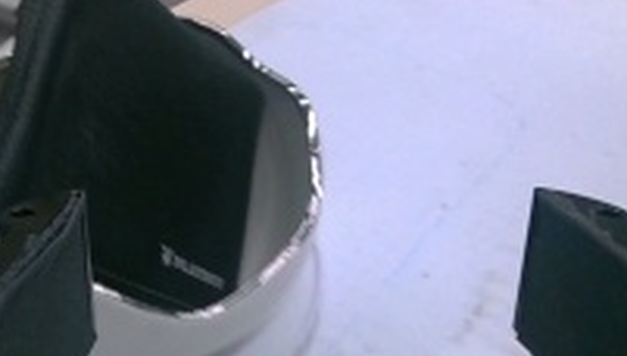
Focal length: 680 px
wallet in view - true
